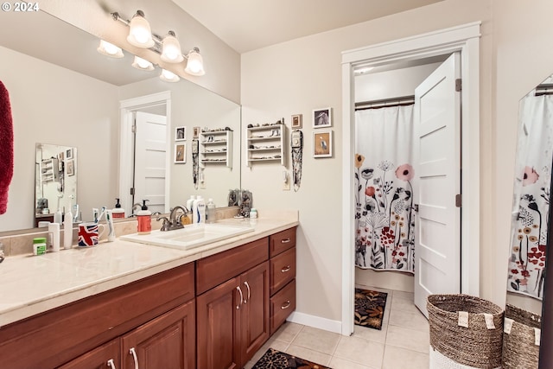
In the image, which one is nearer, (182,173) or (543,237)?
(543,237)

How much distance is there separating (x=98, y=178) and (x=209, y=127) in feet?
3.34

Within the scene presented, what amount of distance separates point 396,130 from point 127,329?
3.06m

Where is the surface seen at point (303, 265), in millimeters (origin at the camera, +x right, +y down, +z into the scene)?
(237, 708, 2336)

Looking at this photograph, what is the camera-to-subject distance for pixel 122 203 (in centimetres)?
164

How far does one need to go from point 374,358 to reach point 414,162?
6.60 feet

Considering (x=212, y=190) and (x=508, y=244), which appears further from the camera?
(x=212, y=190)

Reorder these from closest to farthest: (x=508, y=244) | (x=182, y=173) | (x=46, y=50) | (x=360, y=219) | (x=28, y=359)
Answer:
(x=28, y=359), (x=46, y=50), (x=508, y=244), (x=182, y=173), (x=360, y=219)

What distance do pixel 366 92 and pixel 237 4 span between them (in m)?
1.88

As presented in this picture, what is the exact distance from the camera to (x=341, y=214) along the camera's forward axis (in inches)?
85.9

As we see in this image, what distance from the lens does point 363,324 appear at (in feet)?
7.59

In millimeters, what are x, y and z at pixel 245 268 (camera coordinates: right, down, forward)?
(-190, 519, 1659)

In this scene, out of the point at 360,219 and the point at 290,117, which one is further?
the point at 360,219

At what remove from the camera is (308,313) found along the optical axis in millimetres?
2312

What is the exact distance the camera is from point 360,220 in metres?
3.22

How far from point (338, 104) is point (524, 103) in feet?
3.86

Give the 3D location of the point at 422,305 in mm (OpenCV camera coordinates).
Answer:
(1362, 1132, 2508)

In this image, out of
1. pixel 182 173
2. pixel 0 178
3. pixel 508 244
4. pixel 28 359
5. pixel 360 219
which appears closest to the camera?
pixel 28 359

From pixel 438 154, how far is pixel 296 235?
1.36 meters

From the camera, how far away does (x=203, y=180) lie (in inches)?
89.3

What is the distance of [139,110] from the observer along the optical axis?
5.66 feet

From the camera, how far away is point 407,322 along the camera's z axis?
234 cm

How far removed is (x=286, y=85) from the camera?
2416 millimetres
